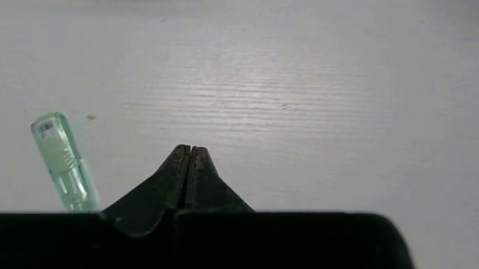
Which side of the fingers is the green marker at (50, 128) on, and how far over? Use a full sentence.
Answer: The left-right offset of the green marker at (50, 128) with respect to the end effector is 0.118 meters to the left.
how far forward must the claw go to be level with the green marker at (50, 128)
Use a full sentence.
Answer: Ignoring sideways offset, the green marker at (50, 128) is ahead of the fingertips along the approach axis by 0.092 meters.
